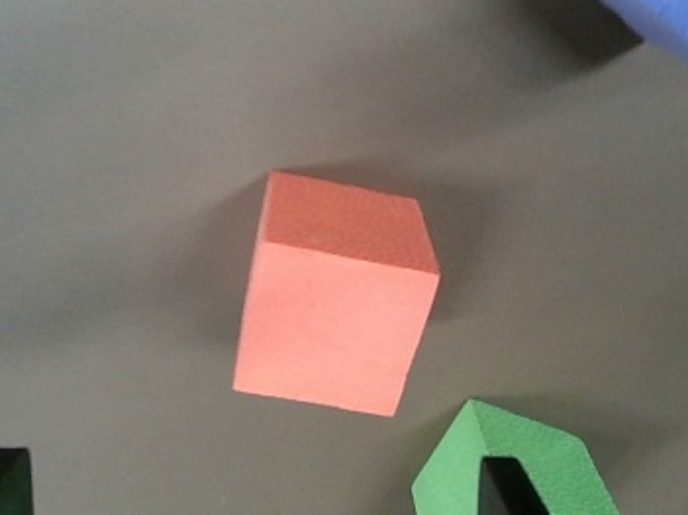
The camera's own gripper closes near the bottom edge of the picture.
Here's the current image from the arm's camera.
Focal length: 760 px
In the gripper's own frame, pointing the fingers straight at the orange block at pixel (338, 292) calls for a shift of 21 millimeters right and 25 millimeters up.
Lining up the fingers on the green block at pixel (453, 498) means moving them 74 millimeters right and 78 millimeters down.
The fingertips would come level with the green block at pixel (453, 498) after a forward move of 156 millimeters.
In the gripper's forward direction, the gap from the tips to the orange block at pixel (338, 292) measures 92 millimeters.
